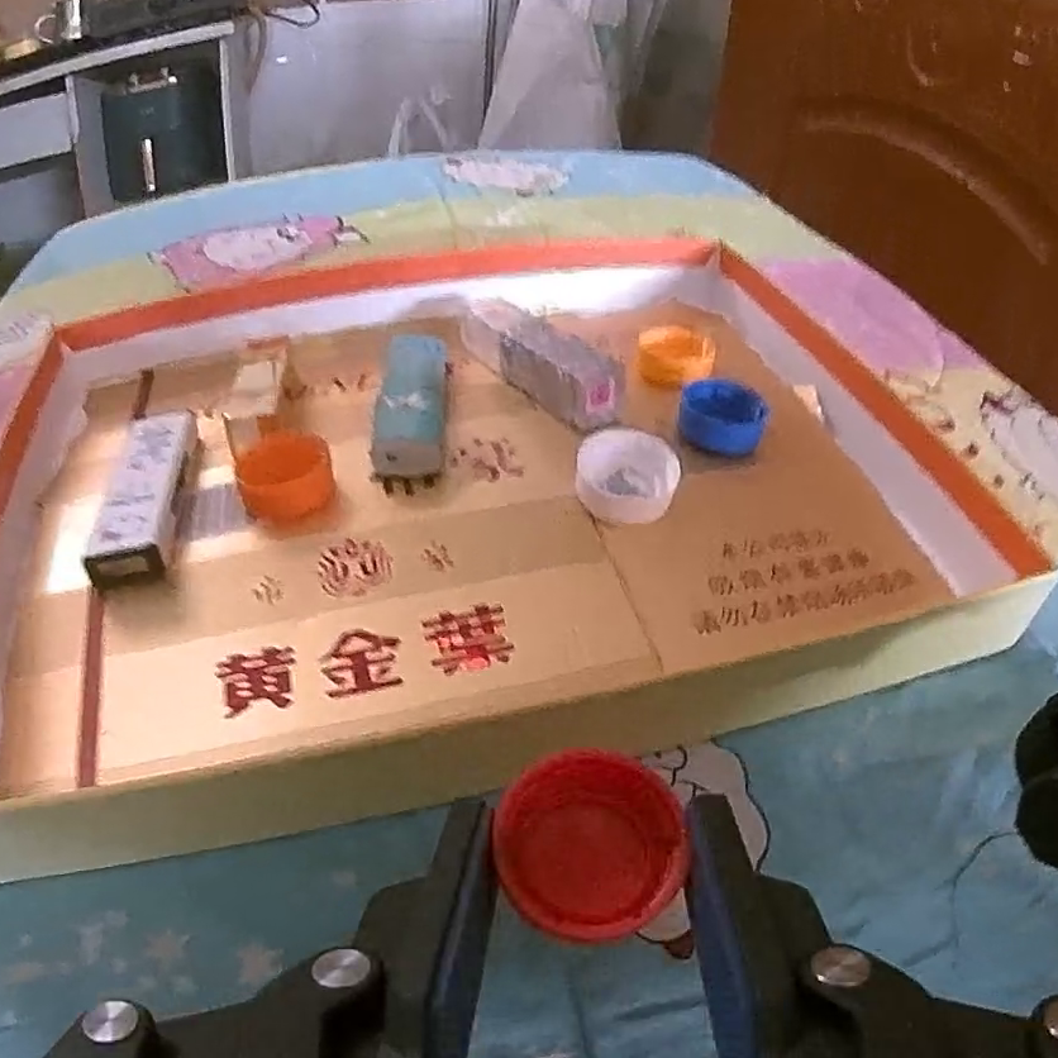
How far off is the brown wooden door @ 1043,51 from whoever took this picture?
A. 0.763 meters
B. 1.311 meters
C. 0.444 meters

C.

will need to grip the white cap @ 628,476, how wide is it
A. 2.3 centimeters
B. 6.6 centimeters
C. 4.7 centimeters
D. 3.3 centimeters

D.

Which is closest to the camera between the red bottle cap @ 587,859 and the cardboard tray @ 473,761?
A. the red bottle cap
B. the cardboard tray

A.

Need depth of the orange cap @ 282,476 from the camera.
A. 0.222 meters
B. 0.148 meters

A.

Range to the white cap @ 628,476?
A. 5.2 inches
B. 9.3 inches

B.

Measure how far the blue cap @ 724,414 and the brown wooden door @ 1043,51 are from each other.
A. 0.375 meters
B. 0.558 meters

B.

